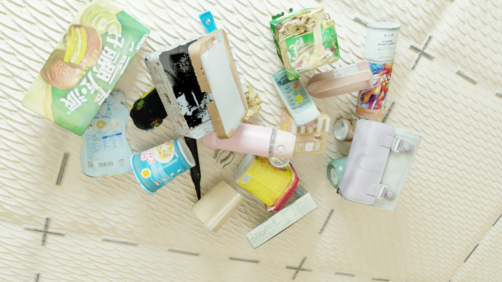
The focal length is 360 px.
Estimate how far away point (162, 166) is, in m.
0.727
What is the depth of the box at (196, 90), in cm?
67.4
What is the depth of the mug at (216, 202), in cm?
84.6
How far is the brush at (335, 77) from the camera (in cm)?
80.5
